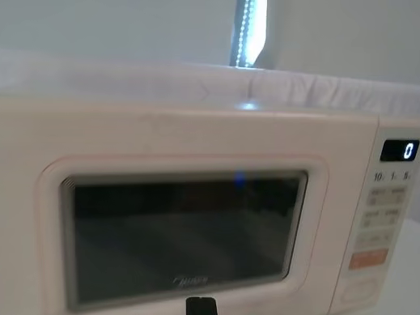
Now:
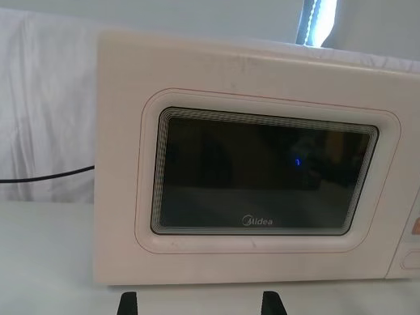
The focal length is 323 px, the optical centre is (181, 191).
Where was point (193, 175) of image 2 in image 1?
[110, 244]
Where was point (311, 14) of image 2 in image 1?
[242, 32]
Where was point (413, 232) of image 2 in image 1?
[350, 267]
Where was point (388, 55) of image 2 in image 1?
[317, 70]
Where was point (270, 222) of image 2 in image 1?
[205, 279]
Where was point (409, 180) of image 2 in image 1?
[342, 220]
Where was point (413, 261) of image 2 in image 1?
[353, 294]
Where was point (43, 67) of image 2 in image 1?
out of view
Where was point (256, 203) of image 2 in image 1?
[186, 263]
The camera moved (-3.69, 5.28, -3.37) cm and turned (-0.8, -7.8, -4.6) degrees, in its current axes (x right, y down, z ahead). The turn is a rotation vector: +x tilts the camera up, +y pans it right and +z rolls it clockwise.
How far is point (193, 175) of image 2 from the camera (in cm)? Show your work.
In image 1: (110, 244)
Lens distortion: small
Corrected for the turn = (110, 244) rotated by (0.8, 7.8, 4.6) degrees = (151, 234)
Shift in y = 234 - 175 = 59 px
Pixels from centre = 234 - 191 = 43 px
Depth = (focal length * move down - pixels from centre * move ahead) / shift = (323 * 5.28 - 43 * (-3.37)) / 59 = (1705.44 - (-144.91)) / 59 = 1850.35 / 59 = 31.4 cm
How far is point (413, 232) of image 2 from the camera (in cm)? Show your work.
In image 1: (350, 267)
Lens distortion: small
Corrected for the turn = (350, 267) rotated by (0.8, 7.8, 4.6) degrees = (403, 285)
Shift in y = 285 - 232 = 53 px
Pixels from centre = 285 - 191 = 94 px
Depth = (focal length * move down - pixels from centre * move ahead) / shift = (323 * 5.28 - 94 * (-3.37)) / 53 = (1705.44 - (-316.78)) / 53 = 2022.22 / 53 = 38.2 cm
